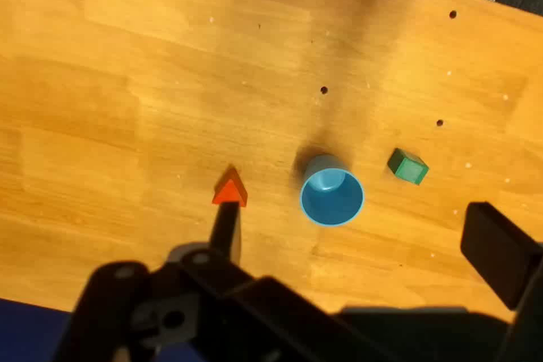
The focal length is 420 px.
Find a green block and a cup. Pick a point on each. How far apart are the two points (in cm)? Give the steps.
Green block: pixel (408, 167), depth: about 54.8 cm
Cup: pixel (333, 201), depth: about 59.5 cm
Offset across the image: about 10.4 cm
Depth offset = 59.5 - 54.8 = 4.7 cm
Straight-line distance = sqrt(offset across the image^2 + depth offset^2) = sqrt(10.4^2 + 4.7^2) = 11.4 cm
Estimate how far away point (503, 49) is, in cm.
53.3
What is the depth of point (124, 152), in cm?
59.7
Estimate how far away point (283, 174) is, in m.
0.604
